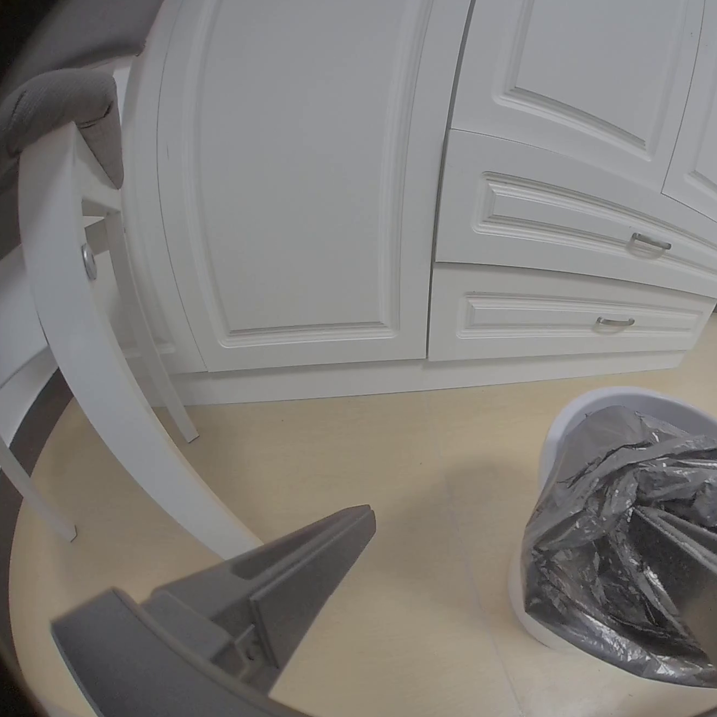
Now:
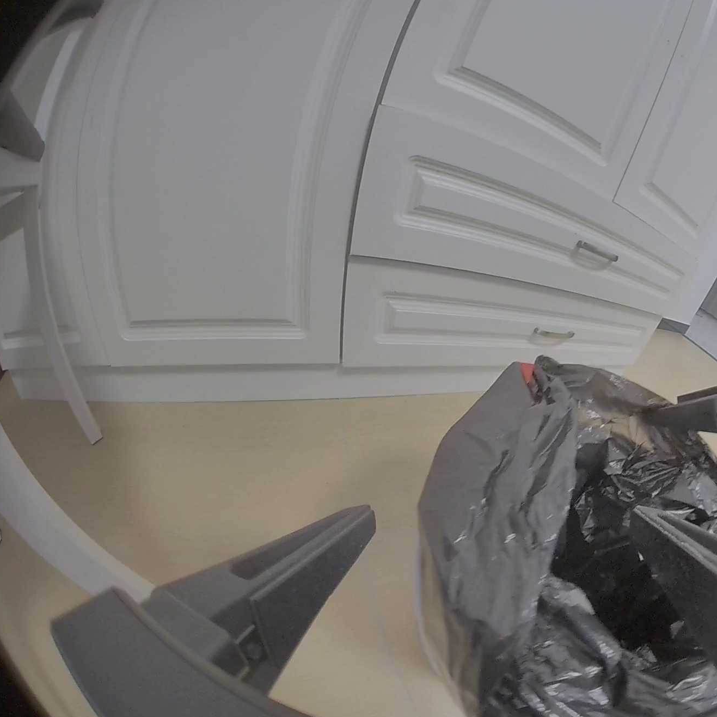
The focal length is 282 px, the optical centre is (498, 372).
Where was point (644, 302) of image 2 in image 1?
[700, 286]
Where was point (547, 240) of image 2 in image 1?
[605, 236]
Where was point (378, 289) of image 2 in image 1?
[459, 290]
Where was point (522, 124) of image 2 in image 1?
[573, 133]
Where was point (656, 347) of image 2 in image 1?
[714, 331]
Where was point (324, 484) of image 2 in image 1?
[419, 465]
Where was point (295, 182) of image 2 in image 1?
[382, 201]
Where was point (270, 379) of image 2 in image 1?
[363, 376]
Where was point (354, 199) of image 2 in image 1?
[435, 213]
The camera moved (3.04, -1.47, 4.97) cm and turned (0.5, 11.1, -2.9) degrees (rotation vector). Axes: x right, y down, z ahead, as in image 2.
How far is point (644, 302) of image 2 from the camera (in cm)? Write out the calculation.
Match in image 1: (700, 286)
Lens distortion: too large to triangulate
Estimated depth: about 64.1 cm
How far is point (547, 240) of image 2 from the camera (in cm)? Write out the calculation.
Match in image 1: (605, 236)
Lens distortion: too large to triangulate
Estimated depth: about 42.5 cm
